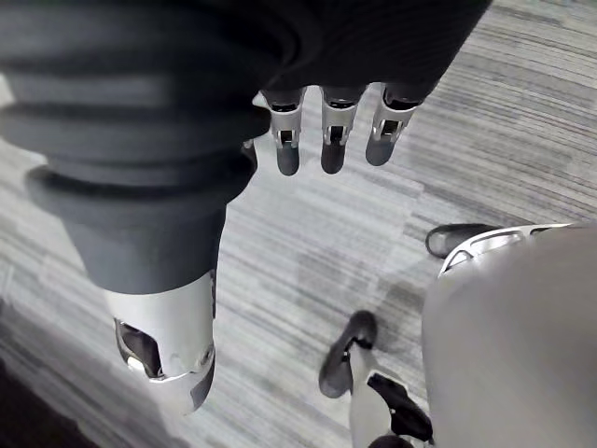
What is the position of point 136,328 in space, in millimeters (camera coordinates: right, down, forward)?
(-36, 22, 66)

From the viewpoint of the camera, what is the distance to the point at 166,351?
0.070m

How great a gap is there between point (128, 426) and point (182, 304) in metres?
0.869

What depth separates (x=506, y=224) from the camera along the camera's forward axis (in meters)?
0.508

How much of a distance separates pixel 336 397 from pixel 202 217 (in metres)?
0.629

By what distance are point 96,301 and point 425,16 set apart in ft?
2.865

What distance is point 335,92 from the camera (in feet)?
0.422

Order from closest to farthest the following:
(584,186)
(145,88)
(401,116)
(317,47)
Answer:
(145,88), (317,47), (401,116), (584,186)

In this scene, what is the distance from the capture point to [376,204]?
55.9 centimetres

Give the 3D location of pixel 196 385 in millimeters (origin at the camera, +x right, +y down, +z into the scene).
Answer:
(-28, 45, 84)

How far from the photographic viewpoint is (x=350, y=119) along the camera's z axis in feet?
0.536

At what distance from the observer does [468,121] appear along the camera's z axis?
0.517m

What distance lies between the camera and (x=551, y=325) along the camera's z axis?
0.474 feet

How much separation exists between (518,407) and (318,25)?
17.9 cm

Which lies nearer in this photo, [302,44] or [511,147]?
[302,44]

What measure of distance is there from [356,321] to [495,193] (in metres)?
0.348

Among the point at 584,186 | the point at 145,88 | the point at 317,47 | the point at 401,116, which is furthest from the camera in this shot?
the point at 584,186

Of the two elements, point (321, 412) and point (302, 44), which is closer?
point (302, 44)

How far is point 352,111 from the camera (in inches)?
6.17

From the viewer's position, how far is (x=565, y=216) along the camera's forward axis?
48.8cm

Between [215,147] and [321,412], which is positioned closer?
[215,147]

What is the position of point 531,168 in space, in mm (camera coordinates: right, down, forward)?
(425, -117, 498)

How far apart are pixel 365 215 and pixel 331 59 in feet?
1.672
